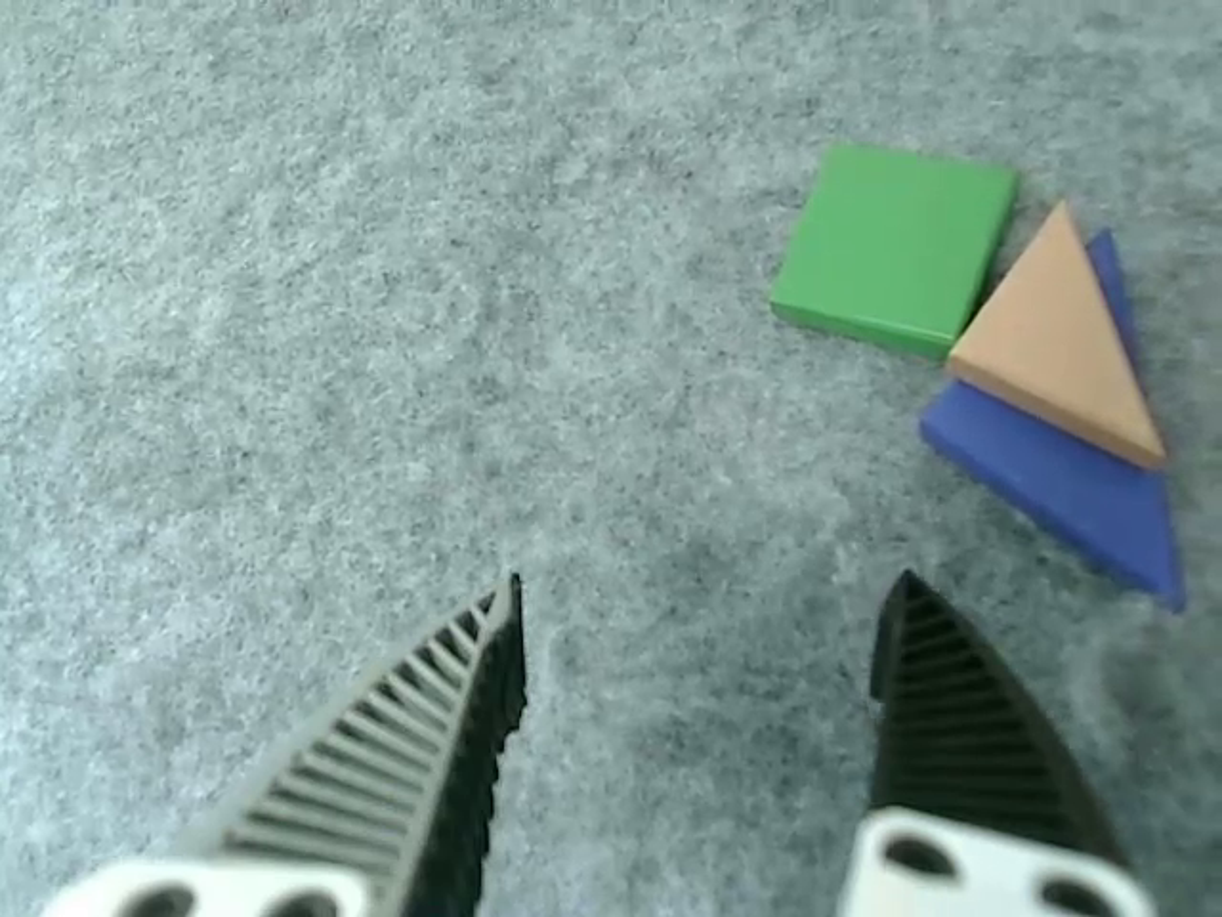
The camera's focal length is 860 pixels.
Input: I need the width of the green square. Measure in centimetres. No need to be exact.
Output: about 4 cm
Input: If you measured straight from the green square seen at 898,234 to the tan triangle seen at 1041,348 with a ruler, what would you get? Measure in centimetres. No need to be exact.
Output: about 4 cm
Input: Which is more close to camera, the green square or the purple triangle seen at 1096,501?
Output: the purple triangle
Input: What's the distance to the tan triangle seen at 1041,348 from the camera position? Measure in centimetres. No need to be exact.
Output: about 14 cm
